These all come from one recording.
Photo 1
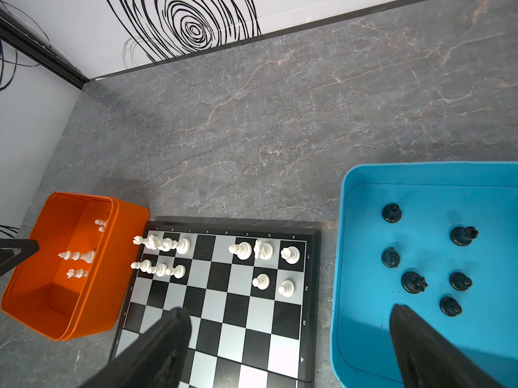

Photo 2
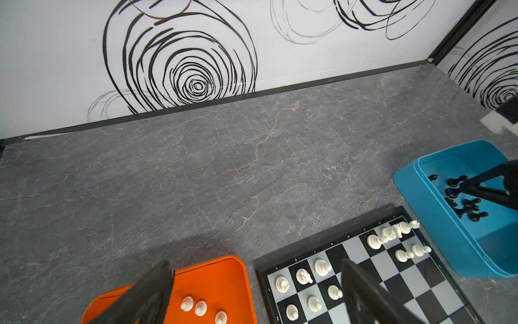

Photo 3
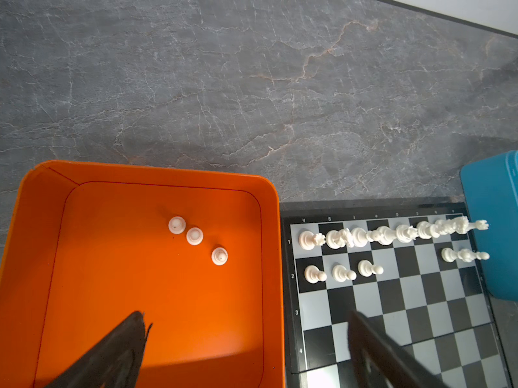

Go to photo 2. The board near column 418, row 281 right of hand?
yep
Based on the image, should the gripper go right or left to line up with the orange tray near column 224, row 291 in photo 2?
left
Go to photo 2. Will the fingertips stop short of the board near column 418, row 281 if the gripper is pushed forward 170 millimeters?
nope
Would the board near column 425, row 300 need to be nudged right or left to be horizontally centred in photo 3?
left
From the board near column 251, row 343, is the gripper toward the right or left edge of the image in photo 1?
right
